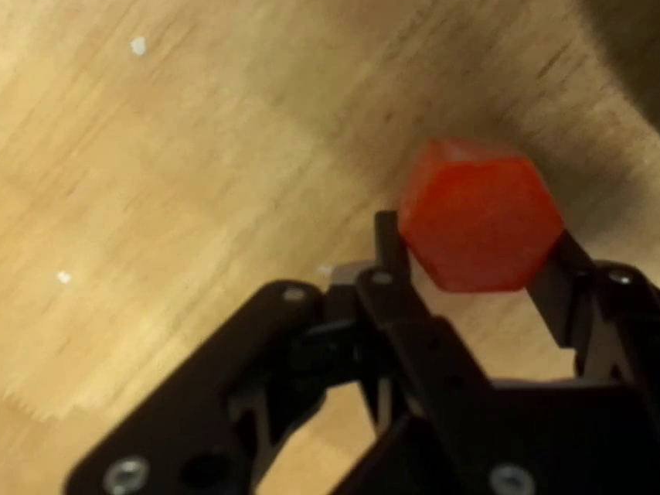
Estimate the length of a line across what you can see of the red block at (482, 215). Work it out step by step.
Actual size ≈ 3.9 cm
Endpoints: (466, 292), (497, 149)
Size in pixels = sqrt((497 - 466)^2 + (292 - 149)^2) = 146 px
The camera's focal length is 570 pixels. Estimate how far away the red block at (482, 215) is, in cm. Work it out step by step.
Distance = focal length * actual size / size in pixels = 570 * 3.9 / 146 = 15.2 cm
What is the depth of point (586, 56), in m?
0.159
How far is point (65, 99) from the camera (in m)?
0.170
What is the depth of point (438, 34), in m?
0.159
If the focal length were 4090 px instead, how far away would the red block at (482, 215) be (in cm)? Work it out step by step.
Distance = focal length * actual size / size in pixels = 4090 * 3.9 / 146 = 109.3 cm
